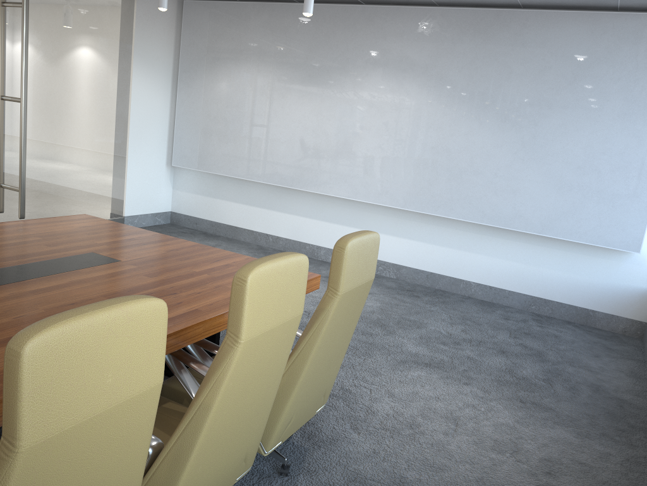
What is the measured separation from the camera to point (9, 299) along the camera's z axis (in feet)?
8.81

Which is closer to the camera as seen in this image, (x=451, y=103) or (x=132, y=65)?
(x=451, y=103)

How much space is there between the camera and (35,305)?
8.70ft

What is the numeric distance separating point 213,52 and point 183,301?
618 cm

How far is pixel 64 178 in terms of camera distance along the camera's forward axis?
732 centimetres

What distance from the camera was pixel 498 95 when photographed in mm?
6530

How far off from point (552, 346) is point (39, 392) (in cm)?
546

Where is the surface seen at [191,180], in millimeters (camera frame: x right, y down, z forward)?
(-2114, -999, 8990)

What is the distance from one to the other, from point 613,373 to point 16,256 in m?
5.03

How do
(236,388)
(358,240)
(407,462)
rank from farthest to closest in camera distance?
(407,462), (358,240), (236,388)

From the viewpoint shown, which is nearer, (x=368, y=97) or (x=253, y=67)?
(x=368, y=97)

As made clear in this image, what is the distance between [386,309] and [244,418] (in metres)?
4.13

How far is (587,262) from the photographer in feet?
21.4

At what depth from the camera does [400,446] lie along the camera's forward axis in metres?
3.52

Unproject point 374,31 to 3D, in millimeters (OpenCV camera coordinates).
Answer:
(645, -2679, 7101)

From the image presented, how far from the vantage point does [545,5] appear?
20.5 ft

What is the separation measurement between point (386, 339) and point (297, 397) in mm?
2672

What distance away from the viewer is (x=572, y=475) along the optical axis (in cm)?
344

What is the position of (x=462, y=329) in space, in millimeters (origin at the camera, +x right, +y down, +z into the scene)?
(1466, 907, 5894)

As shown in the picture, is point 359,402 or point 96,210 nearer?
point 359,402

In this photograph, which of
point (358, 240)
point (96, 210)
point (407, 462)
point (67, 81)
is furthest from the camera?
point (96, 210)

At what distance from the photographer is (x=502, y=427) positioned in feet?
12.9

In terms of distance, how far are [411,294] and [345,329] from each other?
13.5 feet
